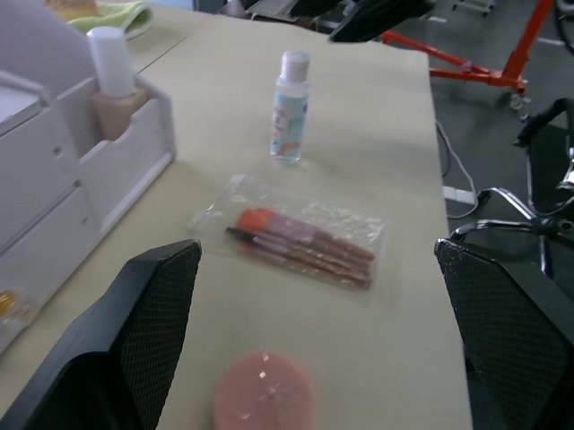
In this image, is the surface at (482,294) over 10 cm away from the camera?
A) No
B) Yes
A
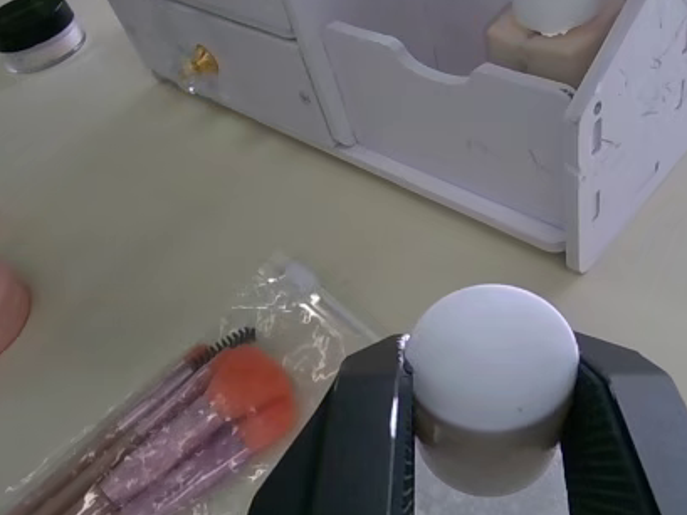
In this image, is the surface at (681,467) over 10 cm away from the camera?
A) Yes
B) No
B
